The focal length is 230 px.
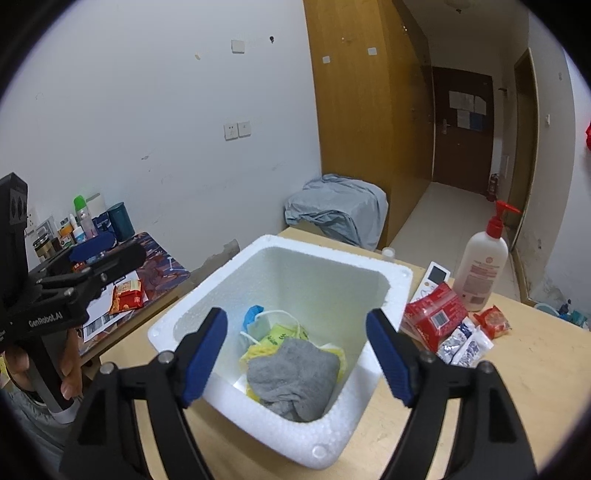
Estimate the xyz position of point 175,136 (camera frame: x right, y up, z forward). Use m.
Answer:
(-0.553, 0.524, 0.831)

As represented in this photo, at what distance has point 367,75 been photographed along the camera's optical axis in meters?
1.11

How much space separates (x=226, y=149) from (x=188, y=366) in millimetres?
1201

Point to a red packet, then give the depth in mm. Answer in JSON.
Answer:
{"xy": [432, 314], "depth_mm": 263}

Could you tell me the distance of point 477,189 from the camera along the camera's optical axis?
275.8 cm

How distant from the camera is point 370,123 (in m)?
1.30

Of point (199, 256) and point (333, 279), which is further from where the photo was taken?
point (199, 256)

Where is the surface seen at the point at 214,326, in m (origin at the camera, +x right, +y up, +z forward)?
(-0.038, -0.035, 0.097)

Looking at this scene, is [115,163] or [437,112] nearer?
[115,163]

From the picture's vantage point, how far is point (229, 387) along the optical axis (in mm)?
116

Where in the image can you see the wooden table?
[517,391]

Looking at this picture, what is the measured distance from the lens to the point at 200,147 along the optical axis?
95.2 cm

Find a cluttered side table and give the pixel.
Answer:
(111,284)

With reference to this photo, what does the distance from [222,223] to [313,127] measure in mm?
1001

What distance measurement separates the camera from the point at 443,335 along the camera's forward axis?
247 mm

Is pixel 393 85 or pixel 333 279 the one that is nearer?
pixel 333 279

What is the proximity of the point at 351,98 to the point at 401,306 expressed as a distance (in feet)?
5.25

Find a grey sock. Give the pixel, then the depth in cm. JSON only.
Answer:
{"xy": [292, 373], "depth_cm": 19.2}

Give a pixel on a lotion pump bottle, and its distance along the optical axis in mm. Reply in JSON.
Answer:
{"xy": [480, 273], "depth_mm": 267}

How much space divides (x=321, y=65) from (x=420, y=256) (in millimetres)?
1697

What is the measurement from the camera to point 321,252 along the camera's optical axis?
0.23 metres

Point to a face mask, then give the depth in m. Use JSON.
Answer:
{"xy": [259, 323], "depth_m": 0.229}

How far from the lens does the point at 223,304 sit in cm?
21.1
